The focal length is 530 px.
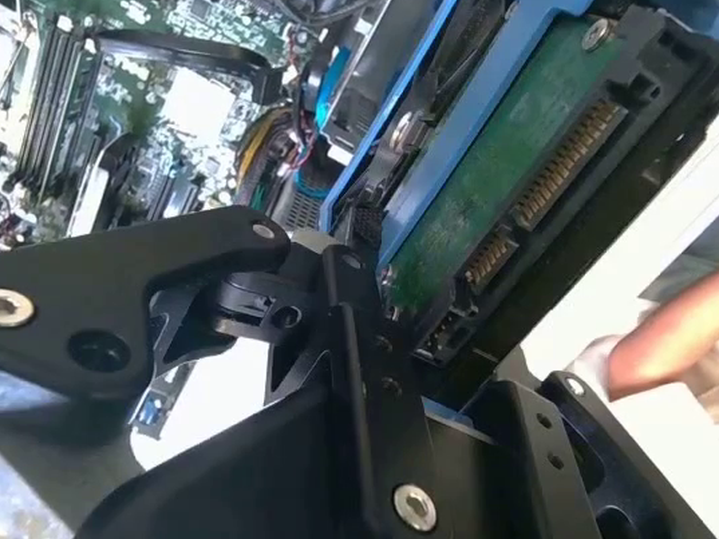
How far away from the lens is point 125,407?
0.064 meters

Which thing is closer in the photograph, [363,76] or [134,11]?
[363,76]

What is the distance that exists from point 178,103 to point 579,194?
1.266ft

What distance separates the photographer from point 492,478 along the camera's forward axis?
0.085 meters

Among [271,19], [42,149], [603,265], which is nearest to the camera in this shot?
[271,19]

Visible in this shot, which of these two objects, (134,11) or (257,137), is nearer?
(257,137)

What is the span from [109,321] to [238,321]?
0.120ft

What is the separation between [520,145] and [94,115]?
411 millimetres

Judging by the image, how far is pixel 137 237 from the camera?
87 mm

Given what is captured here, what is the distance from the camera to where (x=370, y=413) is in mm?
74

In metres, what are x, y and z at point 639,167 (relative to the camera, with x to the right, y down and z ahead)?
(0.045, -0.016, 0.084)

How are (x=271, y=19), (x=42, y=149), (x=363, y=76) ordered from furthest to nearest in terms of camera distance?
(x=42, y=149) > (x=271, y=19) > (x=363, y=76)

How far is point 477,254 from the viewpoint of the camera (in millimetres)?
103

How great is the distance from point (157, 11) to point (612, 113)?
0.388m

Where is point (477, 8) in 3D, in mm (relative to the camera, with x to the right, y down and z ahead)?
(33, -73, 147)

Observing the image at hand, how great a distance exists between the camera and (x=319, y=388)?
84 mm

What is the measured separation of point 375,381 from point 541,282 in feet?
0.125

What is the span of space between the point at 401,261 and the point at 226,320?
4.7 centimetres

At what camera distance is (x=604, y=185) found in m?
0.086

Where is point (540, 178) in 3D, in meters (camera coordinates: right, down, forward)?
(0.032, -0.016, 0.093)

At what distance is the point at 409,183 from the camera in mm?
143

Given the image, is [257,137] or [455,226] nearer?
[455,226]

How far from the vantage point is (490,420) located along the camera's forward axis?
10.1 cm
